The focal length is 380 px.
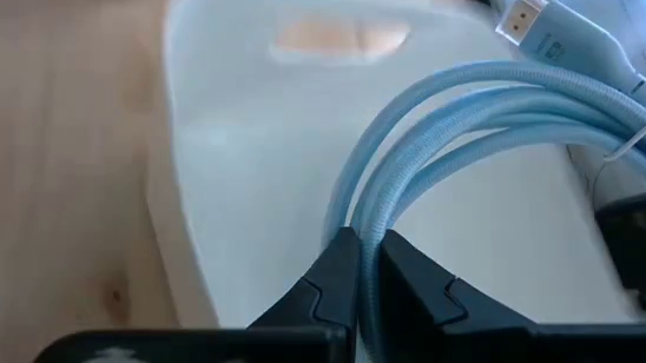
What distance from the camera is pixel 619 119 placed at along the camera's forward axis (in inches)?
4.46

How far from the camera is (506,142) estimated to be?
0.386ft

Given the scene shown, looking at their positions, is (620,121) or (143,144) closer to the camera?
(620,121)

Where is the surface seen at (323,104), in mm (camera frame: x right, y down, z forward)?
(1, -40, 200)

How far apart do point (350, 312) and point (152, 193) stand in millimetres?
104

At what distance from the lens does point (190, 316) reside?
0.424ft

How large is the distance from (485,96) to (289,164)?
9.1 cm

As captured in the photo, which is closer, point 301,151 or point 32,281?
point 32,281

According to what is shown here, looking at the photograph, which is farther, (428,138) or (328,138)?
(328,138)

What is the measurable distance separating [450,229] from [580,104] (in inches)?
4.47

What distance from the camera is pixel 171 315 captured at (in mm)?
136

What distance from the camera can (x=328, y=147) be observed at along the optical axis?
0.628 ft

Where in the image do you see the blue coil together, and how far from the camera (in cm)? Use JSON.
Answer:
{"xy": [364, 241], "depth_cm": 9.8}

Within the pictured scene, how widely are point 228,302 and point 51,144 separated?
82mm

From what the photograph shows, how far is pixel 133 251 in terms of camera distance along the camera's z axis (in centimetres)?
13.5

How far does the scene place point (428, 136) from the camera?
0.355 ft

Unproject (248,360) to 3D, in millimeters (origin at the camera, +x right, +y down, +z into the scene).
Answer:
(-7, 16, 35)

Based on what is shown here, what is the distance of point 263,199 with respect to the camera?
165 millimetres
